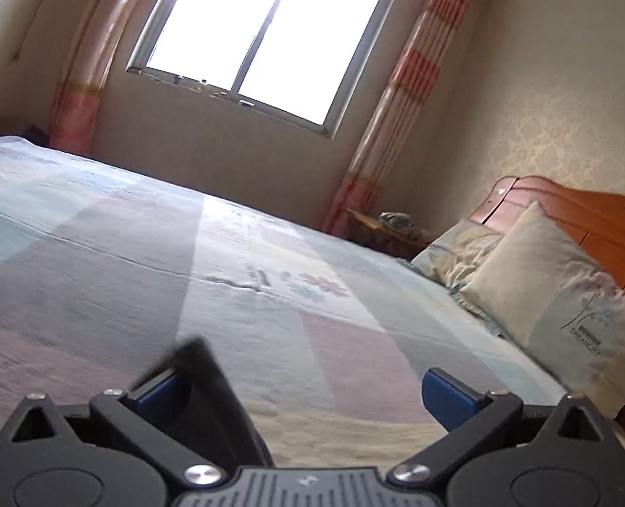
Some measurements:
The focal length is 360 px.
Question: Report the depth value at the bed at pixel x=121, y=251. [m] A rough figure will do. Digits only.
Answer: 0.48

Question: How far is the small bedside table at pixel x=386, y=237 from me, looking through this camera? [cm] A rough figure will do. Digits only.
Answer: 172

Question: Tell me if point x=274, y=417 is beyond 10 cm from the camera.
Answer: Yep

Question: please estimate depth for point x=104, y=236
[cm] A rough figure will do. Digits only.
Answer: 50

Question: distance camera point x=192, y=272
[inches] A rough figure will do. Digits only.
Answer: 20

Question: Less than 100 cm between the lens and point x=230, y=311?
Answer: Yep

